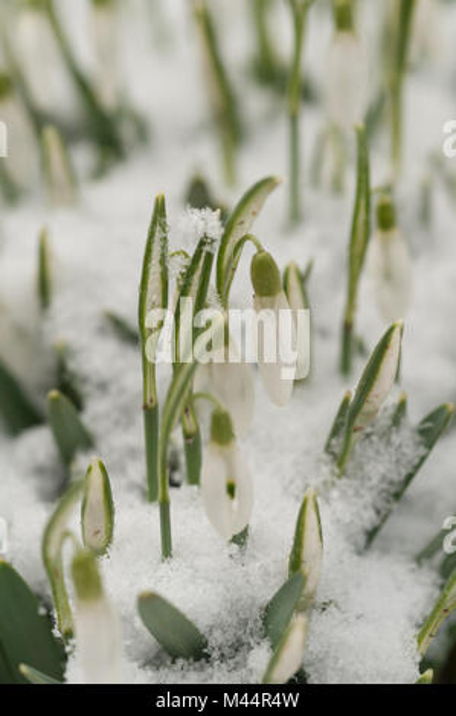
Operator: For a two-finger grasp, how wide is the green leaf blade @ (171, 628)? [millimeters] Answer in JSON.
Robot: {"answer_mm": 6}
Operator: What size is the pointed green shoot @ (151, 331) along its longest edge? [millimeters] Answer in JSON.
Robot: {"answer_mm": 54}
